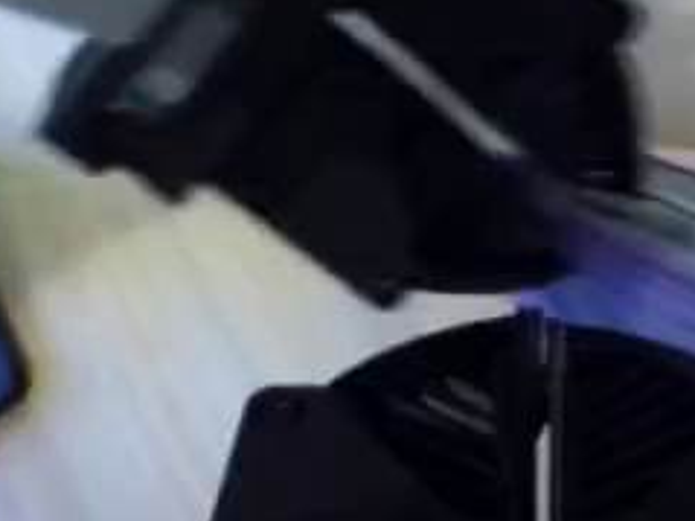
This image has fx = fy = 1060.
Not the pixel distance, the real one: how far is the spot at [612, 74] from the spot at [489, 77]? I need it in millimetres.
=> 28 mm.
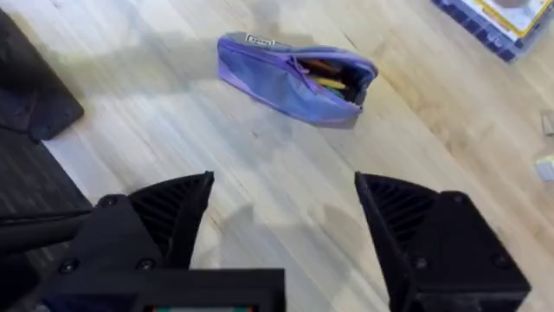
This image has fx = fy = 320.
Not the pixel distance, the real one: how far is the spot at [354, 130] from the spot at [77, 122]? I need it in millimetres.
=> 405 mm.
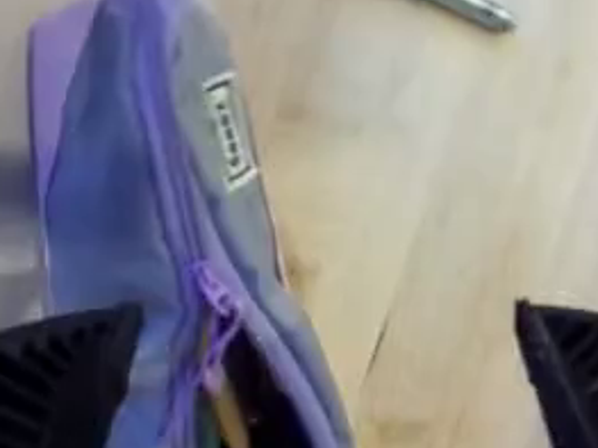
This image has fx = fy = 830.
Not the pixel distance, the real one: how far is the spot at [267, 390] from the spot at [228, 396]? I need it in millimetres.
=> 17 mm.
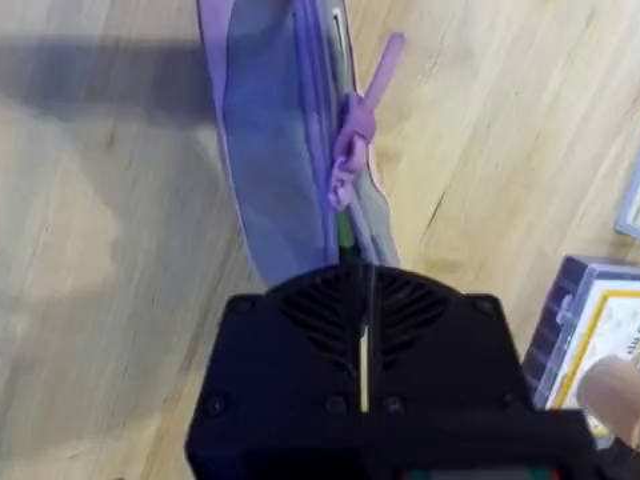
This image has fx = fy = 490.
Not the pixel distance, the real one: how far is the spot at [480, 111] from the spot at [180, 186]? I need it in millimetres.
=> 204 mm.
